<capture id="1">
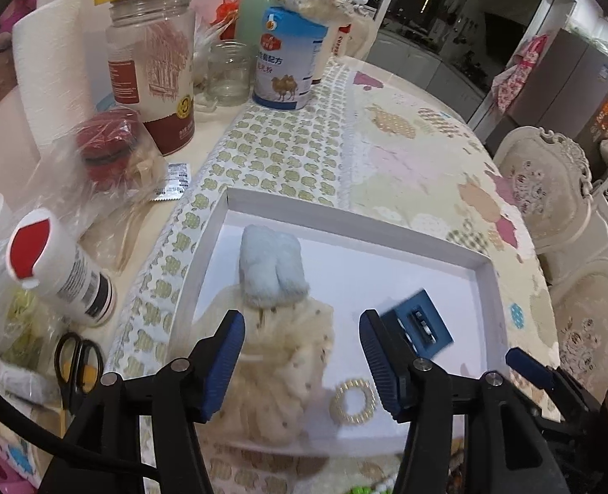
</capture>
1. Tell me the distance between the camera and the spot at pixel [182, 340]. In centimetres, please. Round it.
17 cm
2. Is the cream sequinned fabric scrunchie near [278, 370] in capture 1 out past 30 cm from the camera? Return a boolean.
false
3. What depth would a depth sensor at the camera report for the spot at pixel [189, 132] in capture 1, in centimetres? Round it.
29 cm
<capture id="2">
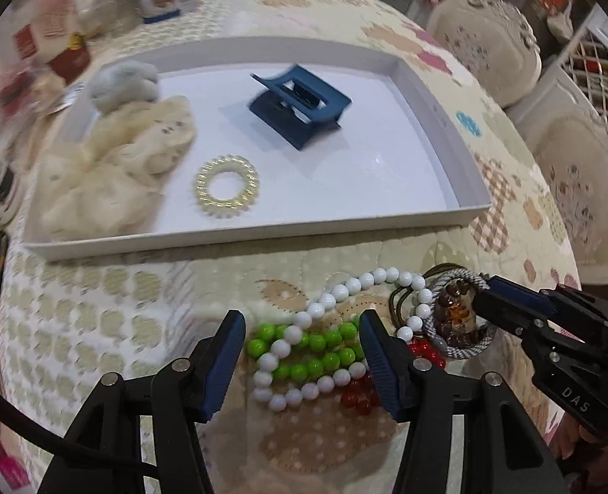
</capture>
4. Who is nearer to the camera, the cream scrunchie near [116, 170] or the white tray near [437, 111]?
the cream scrunchie
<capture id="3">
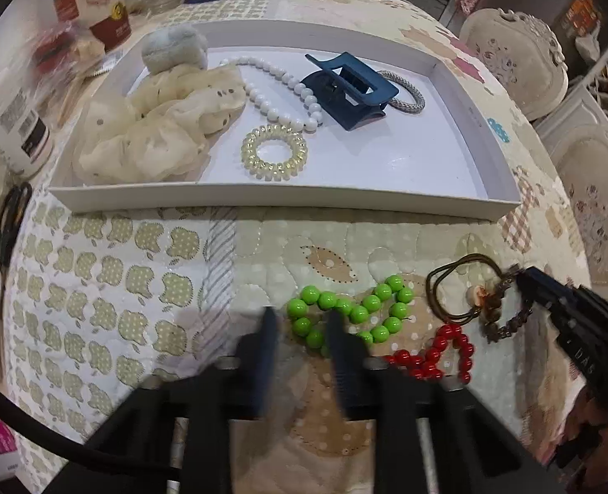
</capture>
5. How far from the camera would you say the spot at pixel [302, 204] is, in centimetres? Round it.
14 cm
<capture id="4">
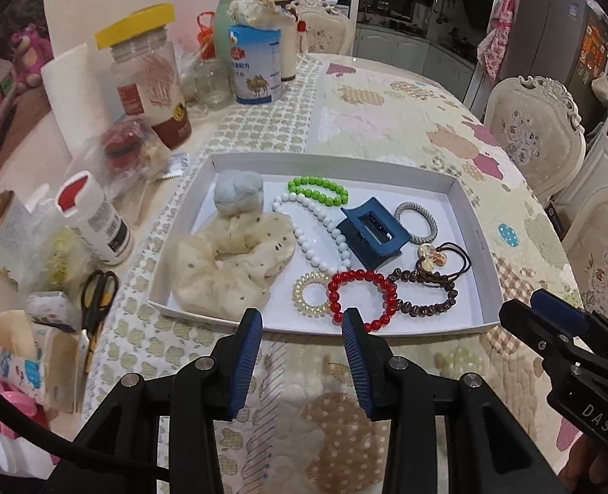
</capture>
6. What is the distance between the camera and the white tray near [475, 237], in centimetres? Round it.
26 cm
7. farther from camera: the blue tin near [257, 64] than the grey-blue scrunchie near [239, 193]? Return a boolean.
true
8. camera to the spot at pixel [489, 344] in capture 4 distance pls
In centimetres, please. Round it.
20 cm
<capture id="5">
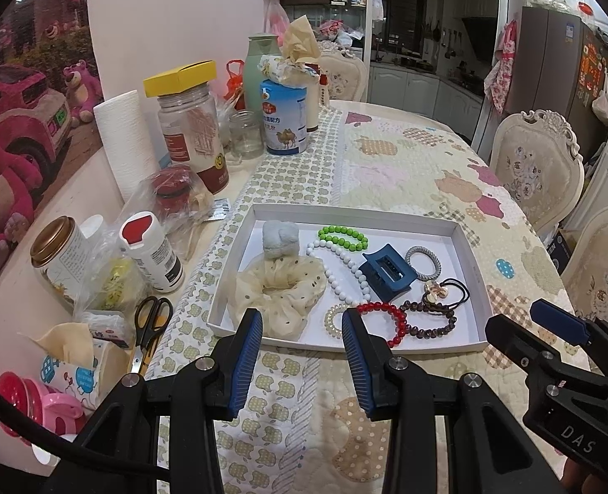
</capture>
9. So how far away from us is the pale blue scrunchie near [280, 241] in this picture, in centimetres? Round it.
30 cm
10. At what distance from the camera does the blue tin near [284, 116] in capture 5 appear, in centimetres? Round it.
50 cm
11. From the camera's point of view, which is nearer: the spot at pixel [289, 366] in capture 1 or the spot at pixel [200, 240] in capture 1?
the spot at pixel [289, 366] in capture 1
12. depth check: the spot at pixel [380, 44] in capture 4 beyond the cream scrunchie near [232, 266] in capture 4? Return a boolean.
true
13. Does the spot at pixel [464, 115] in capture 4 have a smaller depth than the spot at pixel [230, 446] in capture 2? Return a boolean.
false
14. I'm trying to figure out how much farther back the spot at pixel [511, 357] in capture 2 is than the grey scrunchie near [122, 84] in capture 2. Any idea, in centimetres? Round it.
4 cm
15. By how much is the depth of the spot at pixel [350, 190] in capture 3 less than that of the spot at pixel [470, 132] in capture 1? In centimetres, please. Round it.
47 cm
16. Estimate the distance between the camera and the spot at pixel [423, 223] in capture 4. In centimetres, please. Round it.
29 cm
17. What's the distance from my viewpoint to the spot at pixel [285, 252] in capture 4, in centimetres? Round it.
24 cm
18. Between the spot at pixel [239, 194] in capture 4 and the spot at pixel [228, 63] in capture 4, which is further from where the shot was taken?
the spot at pixel [228, 63] in capture 4
